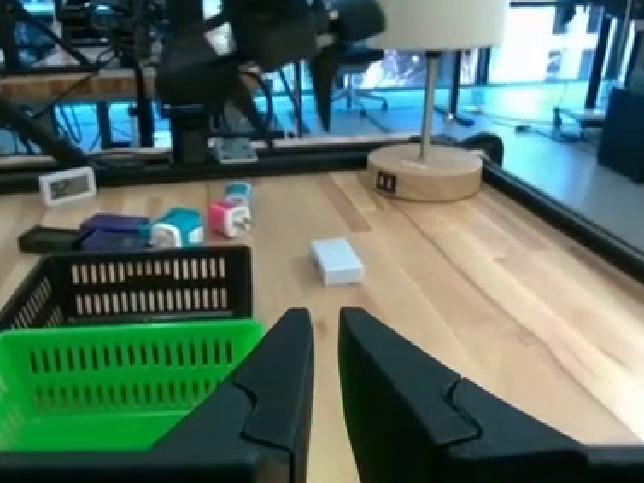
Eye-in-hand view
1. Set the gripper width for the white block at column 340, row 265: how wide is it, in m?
0.037 m wide.
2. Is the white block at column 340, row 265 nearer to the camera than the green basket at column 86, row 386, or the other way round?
Going with the green basket.
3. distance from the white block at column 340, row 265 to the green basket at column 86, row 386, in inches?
About 9.2 in apart.
